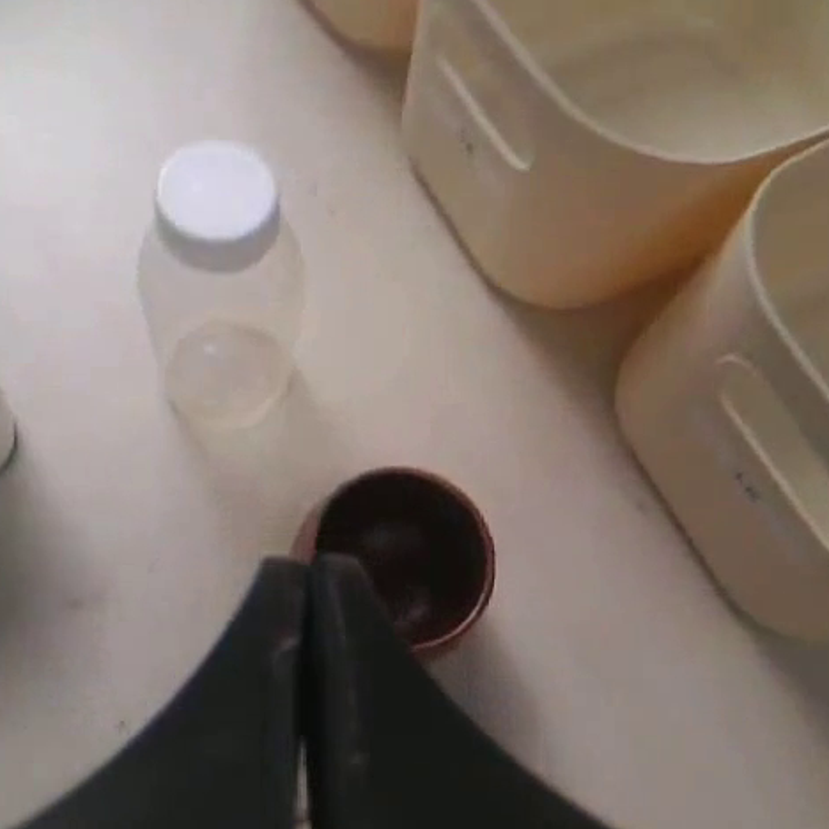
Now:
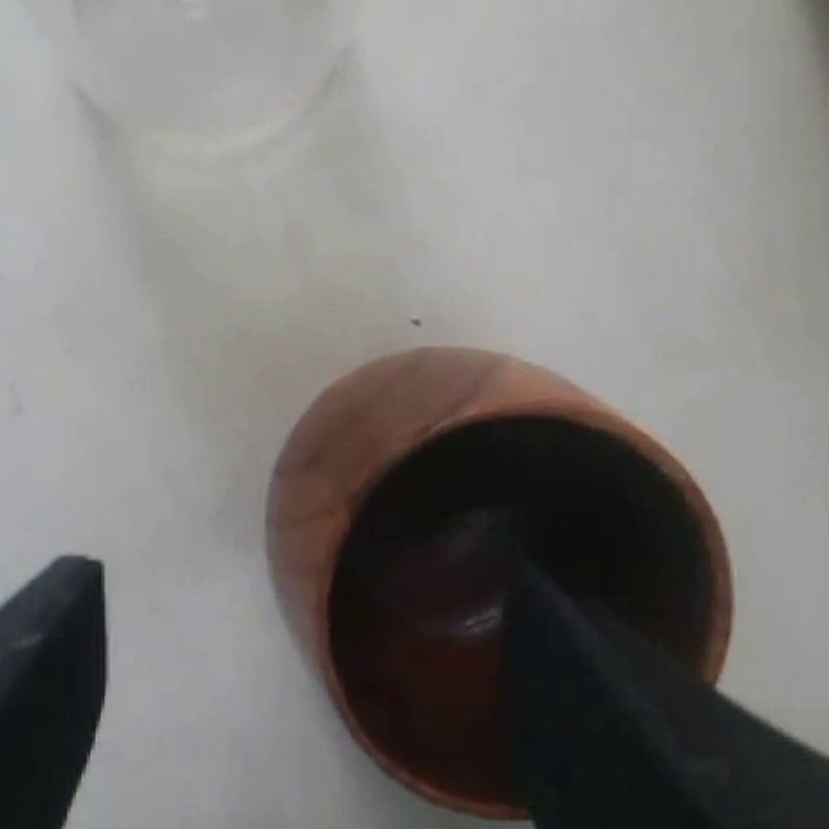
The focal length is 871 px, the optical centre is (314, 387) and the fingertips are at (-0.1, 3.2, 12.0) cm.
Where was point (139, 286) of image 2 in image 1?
[206, 498]
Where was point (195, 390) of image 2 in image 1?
[242, 548]
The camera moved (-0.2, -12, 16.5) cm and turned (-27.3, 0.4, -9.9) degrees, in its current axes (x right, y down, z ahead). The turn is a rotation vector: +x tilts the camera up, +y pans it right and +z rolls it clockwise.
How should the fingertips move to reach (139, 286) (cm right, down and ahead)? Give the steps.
In image 1: (206, 498)
Lens distortion: small
Without the rotation = (206, 498) rotated by (27.3, -0.4, 9.9) degrees = (212, 48)
Shift in y = 48 - 286 = -238 px
Pixels from centre = 48 - 387 = -339 px
Depth = (focal length * move down - pixels from centre * move ahead) / shift = (871 * (-12) - (-339) * 16.5) / (-238) = (-10452 - (-5593.5)) / (-238) = -4858.5 / (-238) = 20.4 cm
Right of the camera = (x - centre x) * depth / focal length = (139 - 314) * 20.4 / 871 = -4.1 cm
Down from the camera = (y - centre y) * depth / focal length = (286 - 387) * 20.4 / 871 = -2.4 cm
Offset = (right, down, depth) - fingertips = (-4.1, -2.4, 20.4) - (-0.1, 3.2, 12.0) = (-4.0, -5.6, 8.4) cm
Between the fingers? no
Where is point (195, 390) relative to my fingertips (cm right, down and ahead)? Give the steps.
In image 1: (242, 548)
Lens distortion: small
Without the rotation = (242, 548) rotated by (27.3, -0.4, 9.9) degrees = (243, 109)
Shift in y = 109 - 390 = -281 px
Pixels from centre = 109 - 387 = -278 px
Depth = (focal length * move down - pixels from centre * move ahead) / shift = (871 * (-12) - (-278) * 16.5) / (-281) = (-10452 - (-4587)) / (-281) = -5865 / (-281) = 20.9 cm
Right of the camera = (x - centre x) * depth / focal length = (195 - 314) * 20.9 / 871 = -2.9 cm
Down from the camera = (y - centre y) * depth / focal length = (390 - 387) * 20.9 / 871 = 0.1 cm
Offset = (right, down, depth) - fingertips = (-2.9, 0.1, 20.9) - (-0.1, 3.2, 12.0) = (-2.8, -3.1, 8.9) cm
Between the fingers? no
